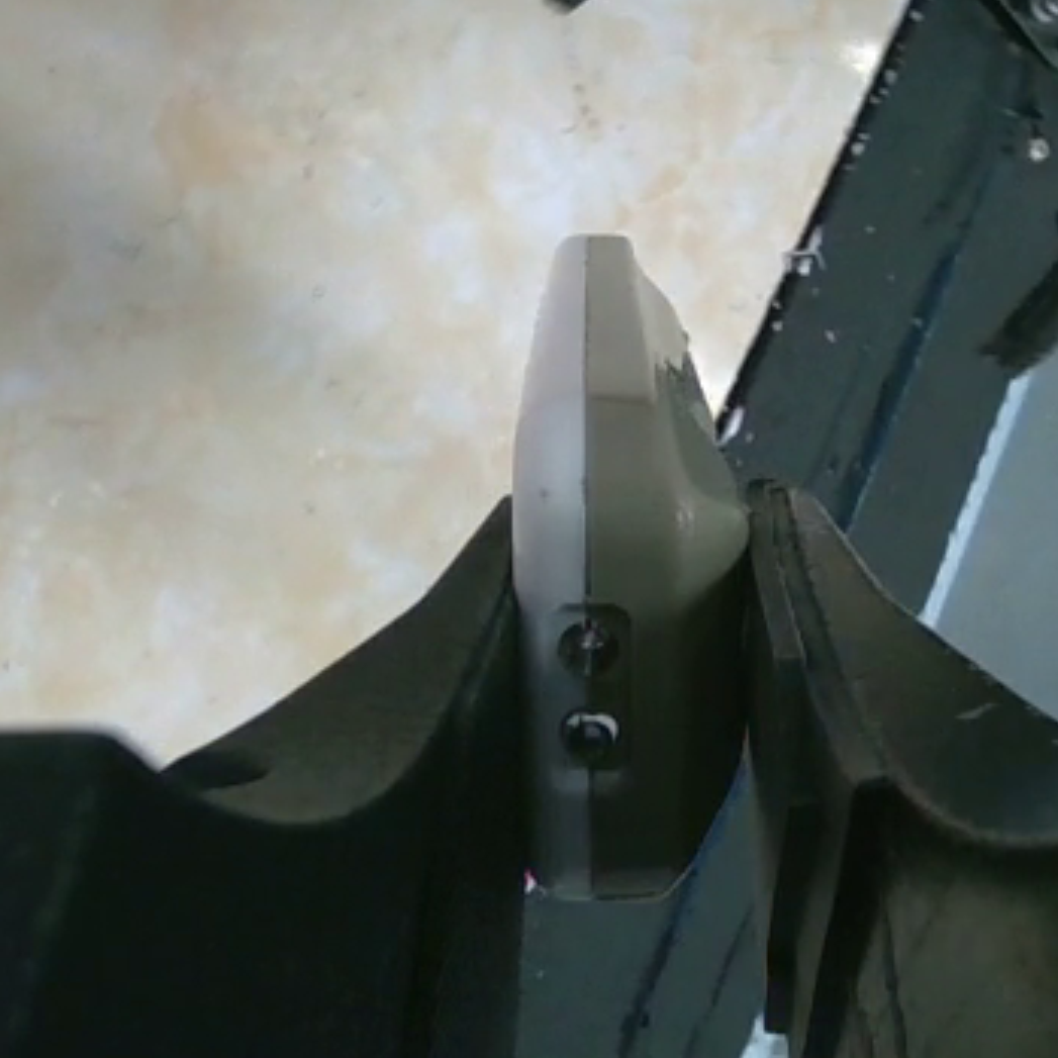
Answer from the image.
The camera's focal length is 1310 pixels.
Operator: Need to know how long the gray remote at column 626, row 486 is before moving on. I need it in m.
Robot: 0.070
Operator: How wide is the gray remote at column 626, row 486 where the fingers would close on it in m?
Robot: 0.020
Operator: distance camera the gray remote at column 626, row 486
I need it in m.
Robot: 0.112
